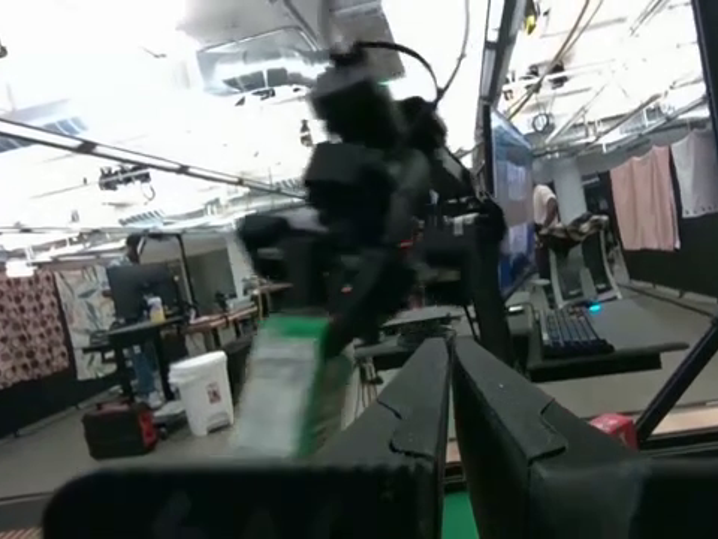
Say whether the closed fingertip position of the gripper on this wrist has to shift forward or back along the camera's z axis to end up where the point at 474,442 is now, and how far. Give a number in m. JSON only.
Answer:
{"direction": "back", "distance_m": 0.028}

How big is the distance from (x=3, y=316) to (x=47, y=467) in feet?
6.289

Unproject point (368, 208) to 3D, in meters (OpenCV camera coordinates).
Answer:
(0.008, -0.043, 0.349)

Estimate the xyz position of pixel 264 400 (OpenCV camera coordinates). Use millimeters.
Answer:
(-59, 83, 314)

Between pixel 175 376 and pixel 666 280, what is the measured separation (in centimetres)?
489.2

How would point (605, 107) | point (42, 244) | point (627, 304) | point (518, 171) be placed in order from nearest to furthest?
point (518, 171), point (627, 304), point (605, 107), point (42, 244)

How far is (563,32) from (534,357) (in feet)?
14.120

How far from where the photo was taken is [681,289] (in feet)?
15.623

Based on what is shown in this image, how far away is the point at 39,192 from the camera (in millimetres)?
5434

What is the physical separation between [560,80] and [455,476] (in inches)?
199.01

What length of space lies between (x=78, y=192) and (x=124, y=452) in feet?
9.861

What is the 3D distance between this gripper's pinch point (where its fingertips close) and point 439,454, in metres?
0.048

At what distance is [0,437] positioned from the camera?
492.0 cm

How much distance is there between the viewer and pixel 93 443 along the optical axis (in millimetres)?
3913

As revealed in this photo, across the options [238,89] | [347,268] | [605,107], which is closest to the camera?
[347,268]

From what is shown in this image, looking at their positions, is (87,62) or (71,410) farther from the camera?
(71,410)

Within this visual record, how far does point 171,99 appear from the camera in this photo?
4.376 metres

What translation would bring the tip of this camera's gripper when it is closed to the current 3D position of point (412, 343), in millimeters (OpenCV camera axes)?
(113, 163, 1086)

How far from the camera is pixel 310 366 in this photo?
308 millimetres

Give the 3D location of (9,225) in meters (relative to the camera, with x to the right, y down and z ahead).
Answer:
(-3.571, -0.452, 5.308)

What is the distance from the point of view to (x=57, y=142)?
169.38 inches

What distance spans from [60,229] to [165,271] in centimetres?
196.1

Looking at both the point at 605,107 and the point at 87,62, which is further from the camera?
the point at 605,107

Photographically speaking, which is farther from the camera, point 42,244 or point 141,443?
point 42,244

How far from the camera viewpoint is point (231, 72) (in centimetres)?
412.1

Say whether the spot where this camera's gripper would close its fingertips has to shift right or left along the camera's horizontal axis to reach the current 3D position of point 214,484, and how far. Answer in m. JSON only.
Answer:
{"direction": "left", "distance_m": 0.031}

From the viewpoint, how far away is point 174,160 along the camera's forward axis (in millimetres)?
5145
